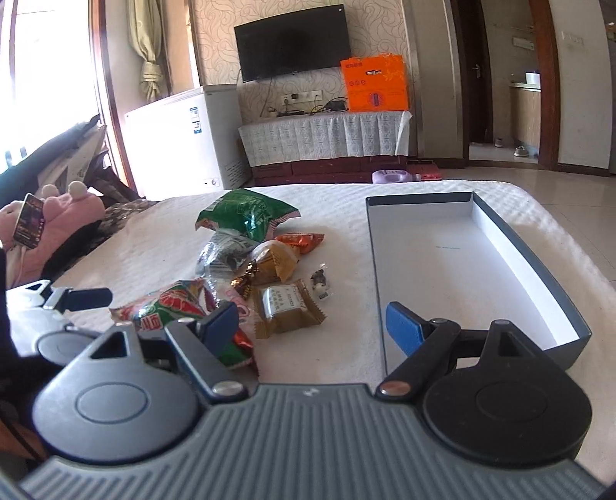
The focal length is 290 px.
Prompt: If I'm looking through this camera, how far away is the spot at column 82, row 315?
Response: 0.303 metres.

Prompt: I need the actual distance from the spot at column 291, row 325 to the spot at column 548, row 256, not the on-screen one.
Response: 0.330 metres.

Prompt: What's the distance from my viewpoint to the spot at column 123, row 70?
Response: 1.847 metres.

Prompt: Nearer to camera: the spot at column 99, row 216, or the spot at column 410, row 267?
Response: The spot at column 410, row 267.

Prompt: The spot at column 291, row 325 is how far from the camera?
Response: 0.253 metres.

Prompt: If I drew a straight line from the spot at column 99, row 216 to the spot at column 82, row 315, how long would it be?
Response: 0.387 metres.

